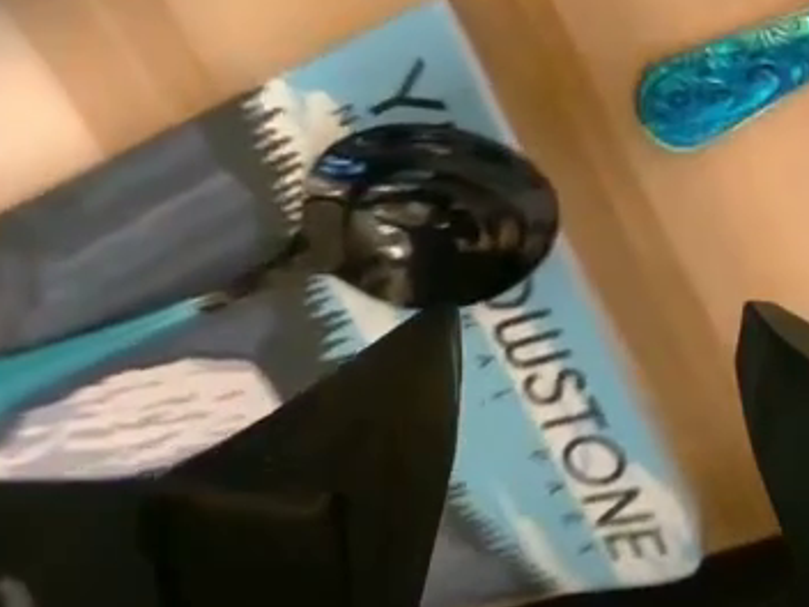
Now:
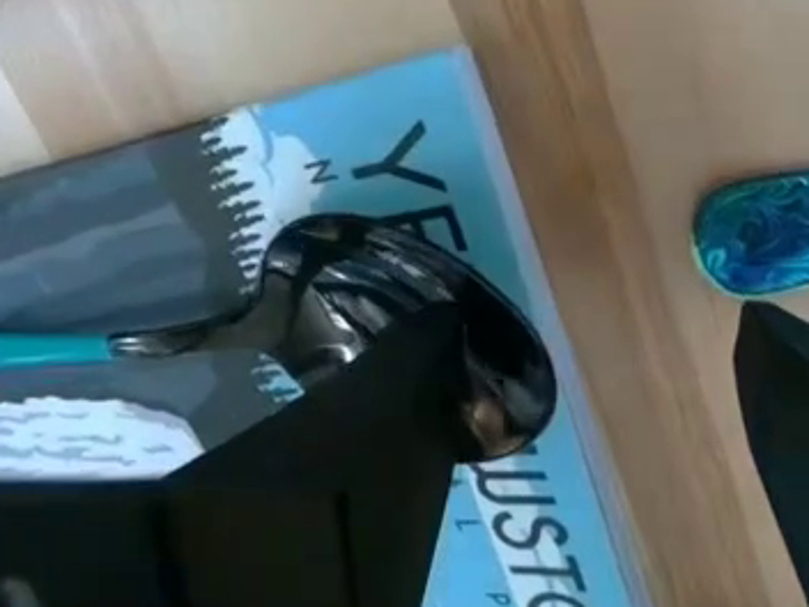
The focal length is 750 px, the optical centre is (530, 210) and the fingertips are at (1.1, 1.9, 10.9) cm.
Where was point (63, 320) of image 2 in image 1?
[135, 296]
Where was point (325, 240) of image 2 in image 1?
[374, 156]
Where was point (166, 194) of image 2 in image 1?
[216, 161]
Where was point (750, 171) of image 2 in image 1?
[669, 50]
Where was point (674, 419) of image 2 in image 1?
[651, 268]
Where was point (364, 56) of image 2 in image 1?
[365, 17]
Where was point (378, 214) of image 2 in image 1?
[411, 123]
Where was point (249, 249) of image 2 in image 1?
[291, 194]
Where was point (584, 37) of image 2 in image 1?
out of view
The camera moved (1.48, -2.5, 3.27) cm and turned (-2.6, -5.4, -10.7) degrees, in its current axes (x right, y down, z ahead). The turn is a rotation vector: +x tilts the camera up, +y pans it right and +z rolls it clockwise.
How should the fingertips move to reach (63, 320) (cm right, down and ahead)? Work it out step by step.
Match in image 1: (135, 296)
Lens distortion: small
With the camera's turn undone = (135, 296) rotated by (2.6, 5.4, 10.7) degrees = (216, 194)
Shift in x = 216 - 63 = 153 px
Pixels from centre = 216 - 530 = -314 px
Depth = (focal length * move right - pixels from centre * move ahead) / shift = (750 * 1.48 - (-314) * 3.27) / 153 = (1110 - (-1026.78)) / 153 = 2136.78 / 153 = 14.0 cm
Right of the camera = (x - centre x) * depth / focal length = (63 - 530) * 14.0 / 750 = -8.7 cm
Down from the camera = (y - centre y) * depth / focal length = (320 - 210) * 14.0 / 750 = 2.1 cm
From the fingertips = (right, down, depth) - fingertips = (-8.7, 2.1, 14.0) - (1.1, 1.9, 10.9) = (-9.8, 0.2, 3.1) cm
Would the fingertips close on that exact spot? no
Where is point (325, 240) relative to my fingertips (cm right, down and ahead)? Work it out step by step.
Match in image 1: (374, 156)
Lens distortion: small
With the camera's turn undone = (374, 156) rotated by (2.6, 5.4, 10.7) degrees = (461, 102)
Shift in y = 102 - 240 = -138 px
Pixels from centre = 102 - 210 = -108 px
Depth = (focal length * move down - pixels from centre * move ahead) / shift = (750 * (-2.5) - (-108) * 3.27) / (-138) = (-1875 - (-353.16)) / (-138) = -1521.84 / (-138) = 11.0 cm
Right of the camera = (x - centre x) * depth / focal length = (325 - 530) * 11.0 / 750 = -3.0 cm
Down from the camera = (y - centre y) * depth / focal length = (240 - 210) * 11.0 / 750 = 0.4 cm
From the fingertips = (right, down, depth) - fingertips = (-3.0, 0.4, 11.0) - (1.1, 1.9, 10.9) = (-4.1, -1.5, 0.1) cm
Would the fingertips close on that exact spot? maybe
